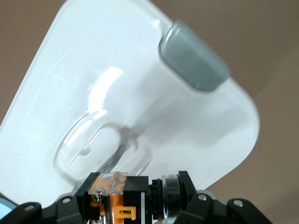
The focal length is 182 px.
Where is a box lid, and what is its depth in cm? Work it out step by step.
Position in the image: (117, 93)
Edge pixels: (11, 103), (253, 103)
Size in pixels = 253 - 11 = 242 px
Real size ≈ 25.4 cm
Distance from the camera = focal length · real size / size in pixels = 182 · 25.4 / 242 = 19.1 cm
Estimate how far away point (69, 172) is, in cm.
23.0
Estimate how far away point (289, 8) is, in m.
0.26
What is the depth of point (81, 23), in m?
0.16
